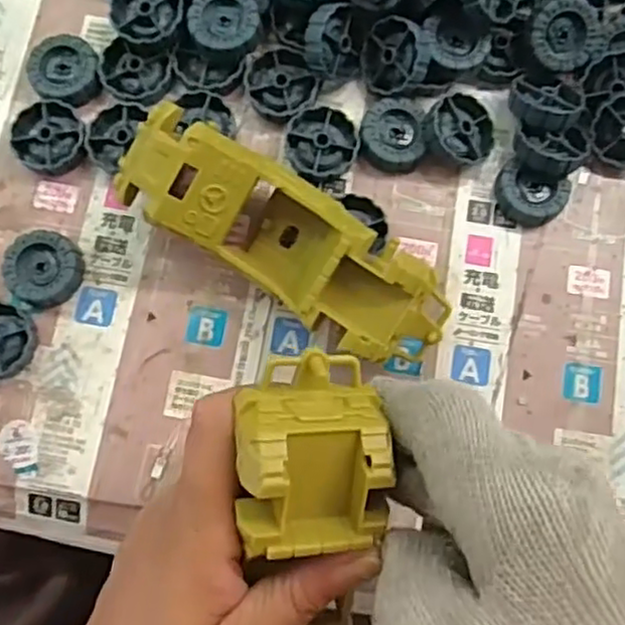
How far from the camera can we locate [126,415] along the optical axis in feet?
1.182

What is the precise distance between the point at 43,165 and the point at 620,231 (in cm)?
31.7

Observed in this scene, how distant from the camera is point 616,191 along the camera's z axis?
37.5 cm

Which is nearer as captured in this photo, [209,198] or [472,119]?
[209,198]

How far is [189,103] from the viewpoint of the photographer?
1.252 ft

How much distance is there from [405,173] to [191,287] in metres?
0.131

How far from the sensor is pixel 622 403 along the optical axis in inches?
14.02

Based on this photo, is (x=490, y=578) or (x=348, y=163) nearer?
(x=490, y=578)

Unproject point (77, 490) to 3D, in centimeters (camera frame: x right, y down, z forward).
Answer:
(-11.7, 8.9, 35.6)

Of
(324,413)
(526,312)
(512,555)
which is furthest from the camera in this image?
(526,312)

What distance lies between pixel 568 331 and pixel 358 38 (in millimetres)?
196

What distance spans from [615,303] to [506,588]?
0.717ft

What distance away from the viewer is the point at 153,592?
24.5 centimetres

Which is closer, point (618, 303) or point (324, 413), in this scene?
point (324, 413)

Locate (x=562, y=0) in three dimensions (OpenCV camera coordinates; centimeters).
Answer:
(13.2, -16.5, 35.4)

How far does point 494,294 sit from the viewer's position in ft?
1.199

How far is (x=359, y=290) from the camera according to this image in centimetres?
31.2

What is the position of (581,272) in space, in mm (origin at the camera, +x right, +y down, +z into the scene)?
(147, -22, 369)

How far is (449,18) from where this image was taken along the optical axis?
367mm

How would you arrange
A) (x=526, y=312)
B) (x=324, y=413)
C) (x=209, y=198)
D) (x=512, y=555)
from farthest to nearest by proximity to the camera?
(x=526, y=312) → (x=209, y=198) → (x=324, y=413) → (x=512, y=555)

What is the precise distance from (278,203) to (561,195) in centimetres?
15.1

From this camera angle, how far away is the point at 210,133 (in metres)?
0.326

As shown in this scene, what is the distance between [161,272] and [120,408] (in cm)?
7.4
